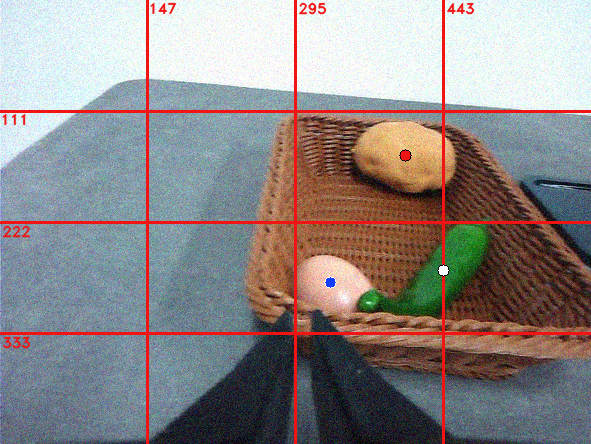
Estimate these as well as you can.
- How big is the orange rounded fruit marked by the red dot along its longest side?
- I'd guess 9.2 cm.
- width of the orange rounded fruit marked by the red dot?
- 6.3 cm
